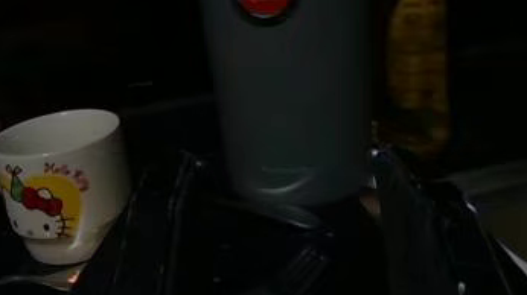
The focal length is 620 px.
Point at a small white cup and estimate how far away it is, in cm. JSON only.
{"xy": [60, 171], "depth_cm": 37.3}
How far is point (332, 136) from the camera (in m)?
0.423
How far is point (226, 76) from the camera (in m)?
0.424
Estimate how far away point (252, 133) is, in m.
0.426
